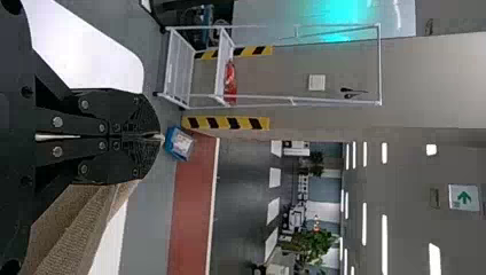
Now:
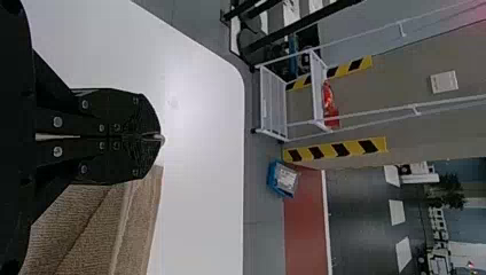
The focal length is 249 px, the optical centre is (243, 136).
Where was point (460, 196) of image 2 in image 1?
[321, 168]
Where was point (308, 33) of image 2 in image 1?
[225, 4]
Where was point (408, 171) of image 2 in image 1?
[289, 145]
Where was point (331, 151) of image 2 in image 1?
[225, 123]
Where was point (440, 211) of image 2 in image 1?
[306, 178]
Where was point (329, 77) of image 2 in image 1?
[235, 55]
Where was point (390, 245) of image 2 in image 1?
[264, 204]
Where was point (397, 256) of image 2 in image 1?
[267, 212]
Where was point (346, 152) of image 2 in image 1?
[237, 126]
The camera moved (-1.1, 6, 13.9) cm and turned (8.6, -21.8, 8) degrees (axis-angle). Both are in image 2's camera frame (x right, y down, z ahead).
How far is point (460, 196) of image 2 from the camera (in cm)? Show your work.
Match in image 1: (321, 168)
Lens distortion: small
With the camera's turn undone = (321, 168) rotated by (-8.6, 21.8, -8) degrees = (459, 198)
Disparity in y = 198 - 196 = 2 px, too small to triangulate
Depth by eye ≈ 1106.1 cm
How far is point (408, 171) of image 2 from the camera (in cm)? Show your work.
Match in image 1: (289, 145)
Lens distortion: small
With the camera's turn undone = (289, 145) rotated by (-8.6, 21.8, -8) degrees = (406, 173)
Disparity in x = 406 - 408 = -2 px, too small to triangulate
Depth by eye ≈ 751.0 cm
